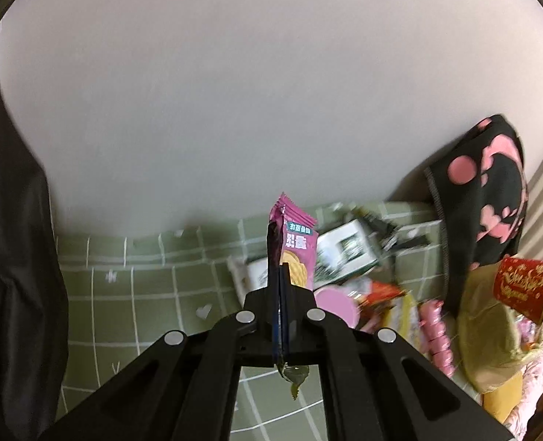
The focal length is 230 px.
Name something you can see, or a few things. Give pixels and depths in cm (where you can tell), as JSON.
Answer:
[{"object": "red wrapper", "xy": [381, 298], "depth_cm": 21.2}, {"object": "green checked cloth", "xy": [131, 296], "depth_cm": 19.3}, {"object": "dark bag", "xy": [17, 240]}, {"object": "milk carton", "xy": [347, 255], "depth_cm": 23.9}]

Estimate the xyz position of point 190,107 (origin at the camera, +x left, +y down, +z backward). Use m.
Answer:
(0.062, -0.087, -0.150)

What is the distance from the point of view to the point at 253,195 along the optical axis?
24.3cm

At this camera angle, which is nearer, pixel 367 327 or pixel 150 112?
pixel 150 112

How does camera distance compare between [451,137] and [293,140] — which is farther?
[451,137]

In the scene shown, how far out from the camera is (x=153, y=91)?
130 mm

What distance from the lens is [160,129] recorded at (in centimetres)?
15.6

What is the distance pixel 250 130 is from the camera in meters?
0.18

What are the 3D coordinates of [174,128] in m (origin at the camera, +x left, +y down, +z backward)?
(0.078, -0.074, -0.159)

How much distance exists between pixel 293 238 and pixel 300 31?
152mm

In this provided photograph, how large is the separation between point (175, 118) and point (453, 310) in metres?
0.47

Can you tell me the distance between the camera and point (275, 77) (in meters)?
0.15

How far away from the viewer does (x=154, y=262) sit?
226 millimetres

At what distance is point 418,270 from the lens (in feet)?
0.90

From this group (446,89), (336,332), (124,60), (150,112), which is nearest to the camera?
(336,332)

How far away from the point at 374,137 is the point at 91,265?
0.35 meters

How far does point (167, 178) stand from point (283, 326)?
173mm

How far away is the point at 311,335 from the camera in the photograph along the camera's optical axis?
75mm
